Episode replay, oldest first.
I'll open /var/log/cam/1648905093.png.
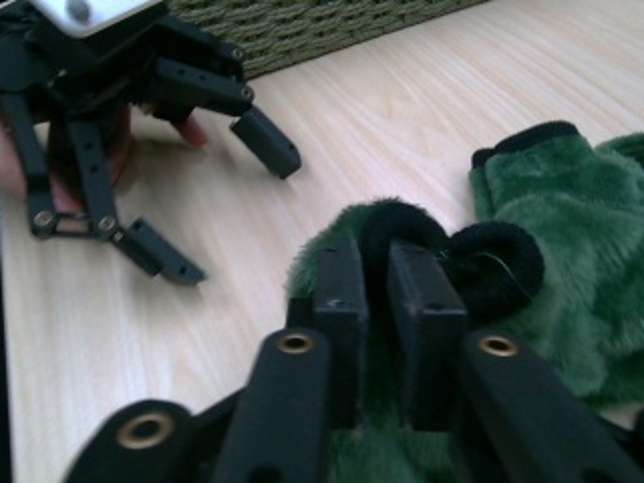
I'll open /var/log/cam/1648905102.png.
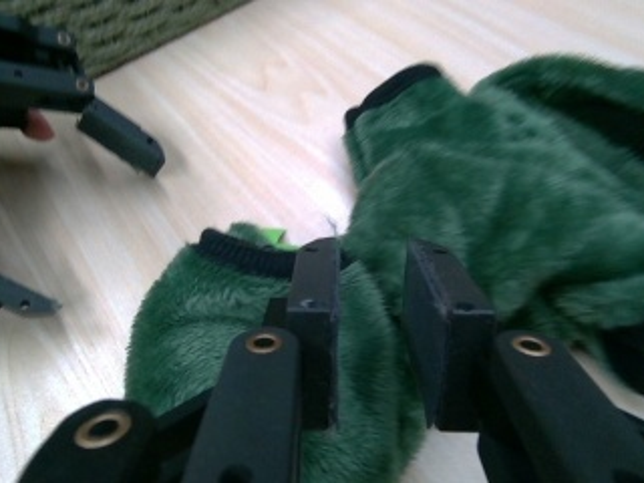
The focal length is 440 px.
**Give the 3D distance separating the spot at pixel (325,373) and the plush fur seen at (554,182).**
10.2 centimetres

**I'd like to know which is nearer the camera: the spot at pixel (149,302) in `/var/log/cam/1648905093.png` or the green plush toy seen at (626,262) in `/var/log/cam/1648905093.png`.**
The green plush toy seen at (626,262) in `/var/log/cam/1648905093.png`

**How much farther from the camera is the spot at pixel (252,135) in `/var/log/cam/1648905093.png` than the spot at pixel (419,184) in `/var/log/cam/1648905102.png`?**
8.6 centimetres

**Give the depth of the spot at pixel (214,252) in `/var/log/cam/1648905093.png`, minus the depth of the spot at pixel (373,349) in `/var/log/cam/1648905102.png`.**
10.9 centimetres

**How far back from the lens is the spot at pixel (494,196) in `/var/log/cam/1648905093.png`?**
20.2 centimetres

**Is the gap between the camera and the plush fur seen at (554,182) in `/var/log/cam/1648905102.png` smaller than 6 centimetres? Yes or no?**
No

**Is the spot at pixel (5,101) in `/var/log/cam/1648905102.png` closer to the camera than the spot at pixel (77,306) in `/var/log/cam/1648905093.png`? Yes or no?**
Yes

